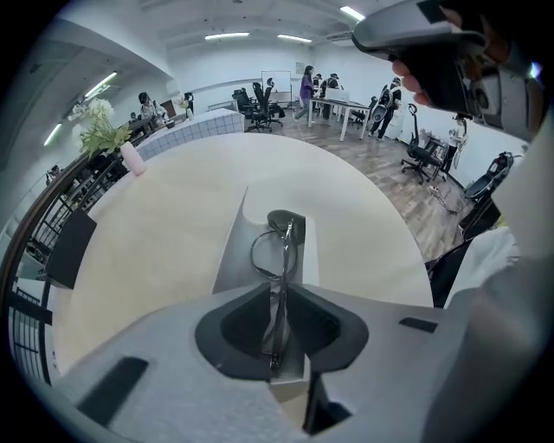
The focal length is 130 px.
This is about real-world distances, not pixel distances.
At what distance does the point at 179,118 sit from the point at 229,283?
185.5 cm

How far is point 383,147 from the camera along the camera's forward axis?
7.811ft

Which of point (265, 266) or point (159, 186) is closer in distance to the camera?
point (265, 266)

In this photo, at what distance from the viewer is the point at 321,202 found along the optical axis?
20.1 cm

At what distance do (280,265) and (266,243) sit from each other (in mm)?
33

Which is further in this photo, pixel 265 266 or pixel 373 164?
pixel 373 164

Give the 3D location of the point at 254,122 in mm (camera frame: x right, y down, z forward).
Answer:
(-584, -2508, 2872)

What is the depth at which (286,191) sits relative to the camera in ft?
0.727

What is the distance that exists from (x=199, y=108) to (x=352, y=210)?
5839 millimetres

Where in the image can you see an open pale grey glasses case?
(231, 252)

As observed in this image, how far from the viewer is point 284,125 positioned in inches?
121.68

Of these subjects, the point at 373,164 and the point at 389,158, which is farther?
the point at 389,158

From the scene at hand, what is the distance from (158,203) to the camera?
224 mm

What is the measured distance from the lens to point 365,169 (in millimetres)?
1670

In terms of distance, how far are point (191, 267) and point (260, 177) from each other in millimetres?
196

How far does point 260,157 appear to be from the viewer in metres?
0.314

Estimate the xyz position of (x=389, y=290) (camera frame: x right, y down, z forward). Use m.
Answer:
(0.128, 0.079, 0.110)

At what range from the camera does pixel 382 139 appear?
2.756 meters
